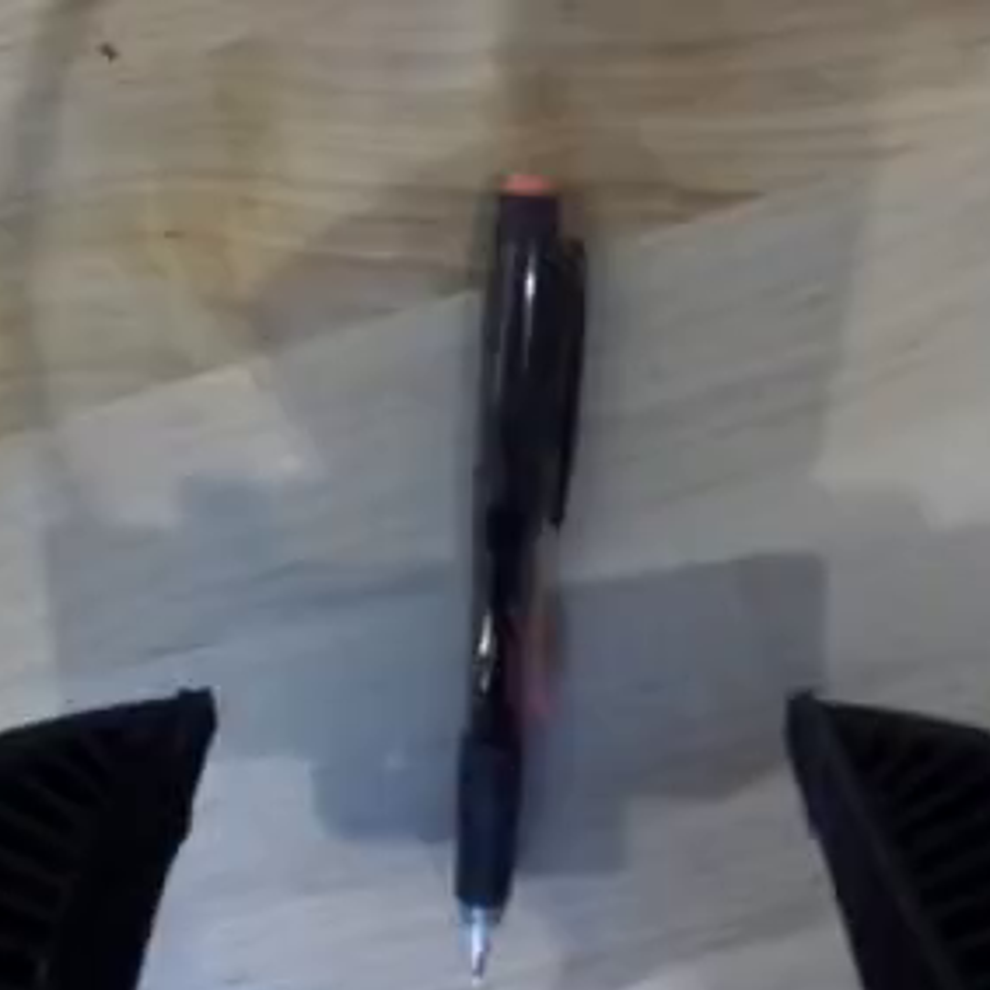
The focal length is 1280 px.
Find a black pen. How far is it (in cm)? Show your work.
Position in the image: (515, 575)
Edge pixels: (500, 919), (542, 182)
Apparent span = sqrt((542 - 500)^2 + (919 - 182)^2) = 738 px
Actual span ≈ 13.2 cm
Depth = focal length * actual span / apparent span = 1280 * 13.2 / 738 = 22.9 cm
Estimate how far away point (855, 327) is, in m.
0.212
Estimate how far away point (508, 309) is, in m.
0.202
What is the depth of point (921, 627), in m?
0.230
